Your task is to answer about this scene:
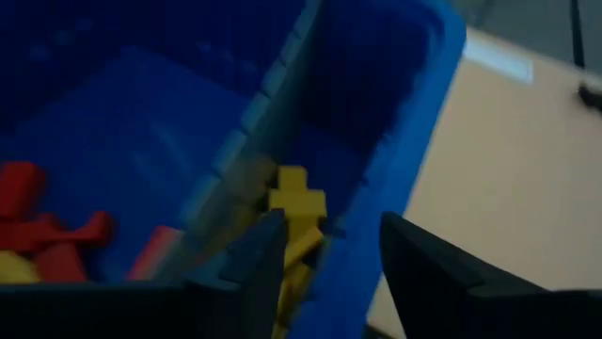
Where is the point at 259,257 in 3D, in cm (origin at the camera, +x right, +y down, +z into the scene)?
(-1.0, 2.0, 7.1)

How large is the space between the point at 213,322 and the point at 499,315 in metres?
0.045

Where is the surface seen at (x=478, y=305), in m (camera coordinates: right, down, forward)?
(0.031, 0.024, 0.053)

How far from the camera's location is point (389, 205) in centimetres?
13.0

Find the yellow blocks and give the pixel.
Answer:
(296, 203)

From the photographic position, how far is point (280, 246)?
9.2 cm

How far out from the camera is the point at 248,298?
63 millimetres

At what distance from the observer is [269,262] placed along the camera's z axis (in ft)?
0.257

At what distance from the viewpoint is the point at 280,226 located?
0.302 ft

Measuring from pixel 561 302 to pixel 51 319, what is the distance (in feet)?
0.203

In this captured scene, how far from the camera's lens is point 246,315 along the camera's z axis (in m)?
0.062

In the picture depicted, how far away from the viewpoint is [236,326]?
2.23 inches

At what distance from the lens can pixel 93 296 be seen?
0.035m

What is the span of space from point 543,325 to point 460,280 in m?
0.020
